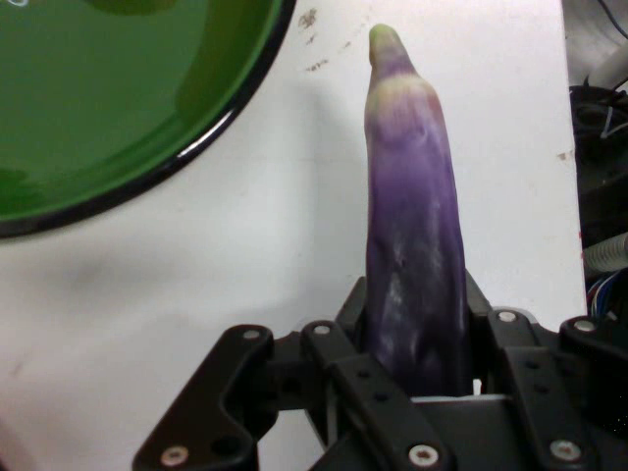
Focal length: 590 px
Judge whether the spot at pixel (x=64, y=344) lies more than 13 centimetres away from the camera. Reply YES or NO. YES
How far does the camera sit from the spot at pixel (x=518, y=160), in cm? It's 22.7 centimetres away.
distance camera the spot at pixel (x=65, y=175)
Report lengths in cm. It's roughly 20.9 centimetres from the lens.
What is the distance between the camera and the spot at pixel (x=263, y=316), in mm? It's about 209 millimetres away.
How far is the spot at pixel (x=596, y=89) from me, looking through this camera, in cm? Looks like 73.9 centimetres.
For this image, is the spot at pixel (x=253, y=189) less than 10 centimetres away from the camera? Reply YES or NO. NO
